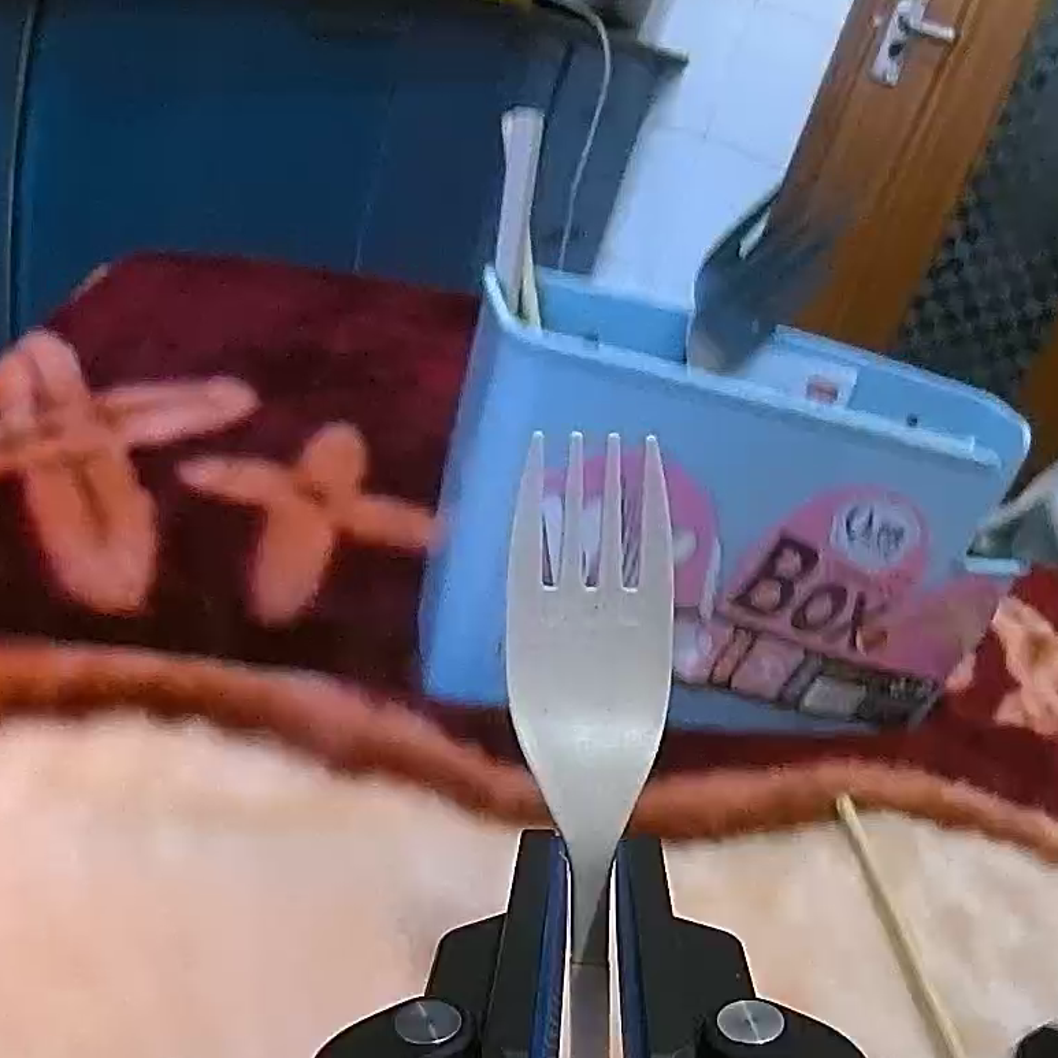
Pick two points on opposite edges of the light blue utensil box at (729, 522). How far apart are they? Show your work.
True span ~ 12.0 cm
Endpoints: (694, 728), (760, 351)
Span in pixels = sqrt((760 - 694)**2 + (728 - 351)**2) = 383 px
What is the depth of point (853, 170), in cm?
122.8
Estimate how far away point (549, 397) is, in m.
0.19
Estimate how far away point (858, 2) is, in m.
1.09
